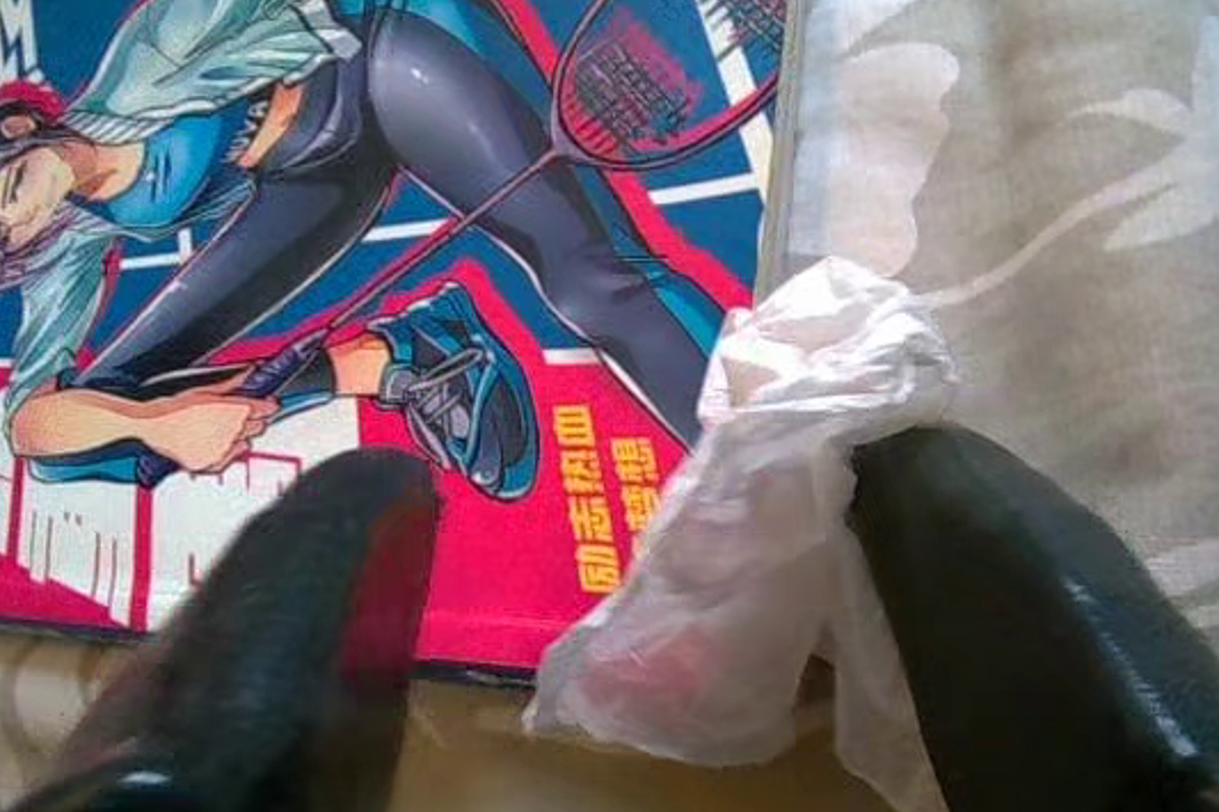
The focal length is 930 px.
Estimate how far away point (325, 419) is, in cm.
14.8
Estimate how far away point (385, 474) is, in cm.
8.7
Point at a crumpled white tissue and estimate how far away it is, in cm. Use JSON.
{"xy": [751, 520], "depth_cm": 10.0}
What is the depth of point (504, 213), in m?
0.148
